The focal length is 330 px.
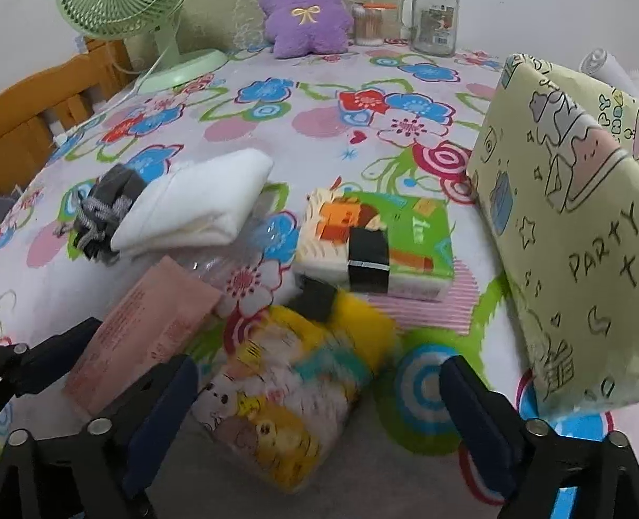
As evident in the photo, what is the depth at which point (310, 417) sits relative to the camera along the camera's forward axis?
0.099 m

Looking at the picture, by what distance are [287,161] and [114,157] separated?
0.661 feet

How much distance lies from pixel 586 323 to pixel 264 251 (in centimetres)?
15.7

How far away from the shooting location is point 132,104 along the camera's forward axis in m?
0.396

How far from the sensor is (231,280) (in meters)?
0.168

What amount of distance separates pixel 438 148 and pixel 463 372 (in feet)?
0.650

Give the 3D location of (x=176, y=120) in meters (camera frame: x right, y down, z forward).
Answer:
(-0.161, -0.160, 0.320)

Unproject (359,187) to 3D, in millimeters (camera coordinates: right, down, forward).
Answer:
(27, -47, 210)

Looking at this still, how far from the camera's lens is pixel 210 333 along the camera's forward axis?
148 millimetres

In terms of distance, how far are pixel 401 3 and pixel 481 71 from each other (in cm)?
24.2

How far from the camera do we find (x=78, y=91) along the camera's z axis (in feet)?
1.649

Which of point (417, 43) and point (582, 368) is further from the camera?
point (417, 43)

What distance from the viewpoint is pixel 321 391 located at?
0.104m

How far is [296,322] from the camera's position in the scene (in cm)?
11.8

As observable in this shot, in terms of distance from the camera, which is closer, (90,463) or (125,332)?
(90,463)

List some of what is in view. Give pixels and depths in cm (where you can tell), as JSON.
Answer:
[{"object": "green tissue pack", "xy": [384, 241], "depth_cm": 14.4}, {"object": "glass jar", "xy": [436, 15]}, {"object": "wooden chair", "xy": [20, 130]}, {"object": "yellow cartoon tissue pack", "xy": [299, 383], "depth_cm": 10.5}, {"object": "purple plush", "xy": [305, 9], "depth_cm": 39.1}]

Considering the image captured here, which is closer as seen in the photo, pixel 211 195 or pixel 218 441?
pixel 218 441

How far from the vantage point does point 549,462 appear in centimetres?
4.8
